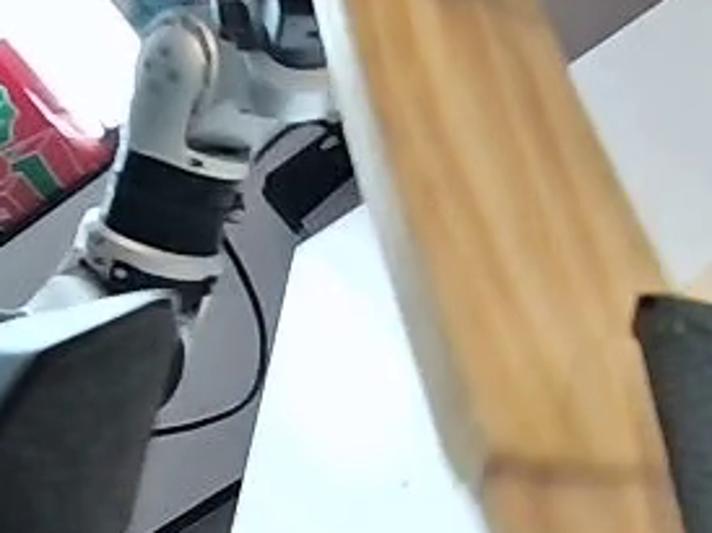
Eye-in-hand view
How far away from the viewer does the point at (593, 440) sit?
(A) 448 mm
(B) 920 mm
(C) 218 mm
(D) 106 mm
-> D
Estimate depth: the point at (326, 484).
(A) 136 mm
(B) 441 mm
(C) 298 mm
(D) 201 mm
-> B
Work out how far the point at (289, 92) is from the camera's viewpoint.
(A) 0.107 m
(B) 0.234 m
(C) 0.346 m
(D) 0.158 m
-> C
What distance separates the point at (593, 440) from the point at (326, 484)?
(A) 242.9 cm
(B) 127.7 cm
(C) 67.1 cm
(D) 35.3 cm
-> D
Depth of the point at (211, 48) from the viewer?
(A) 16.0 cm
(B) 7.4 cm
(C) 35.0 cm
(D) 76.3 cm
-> C
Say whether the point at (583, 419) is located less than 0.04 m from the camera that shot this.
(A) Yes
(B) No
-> B
